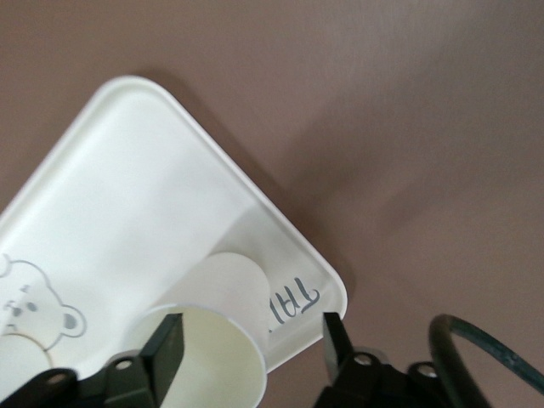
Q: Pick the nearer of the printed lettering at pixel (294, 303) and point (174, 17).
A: point (174, 17)
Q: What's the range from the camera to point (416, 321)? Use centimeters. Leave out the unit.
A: 23.6
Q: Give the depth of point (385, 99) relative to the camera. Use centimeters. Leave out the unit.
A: 19.7
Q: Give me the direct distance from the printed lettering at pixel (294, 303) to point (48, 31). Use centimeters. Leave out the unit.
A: 24.5
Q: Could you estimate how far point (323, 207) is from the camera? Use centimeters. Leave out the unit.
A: 22.1
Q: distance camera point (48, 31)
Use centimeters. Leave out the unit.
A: 21.0
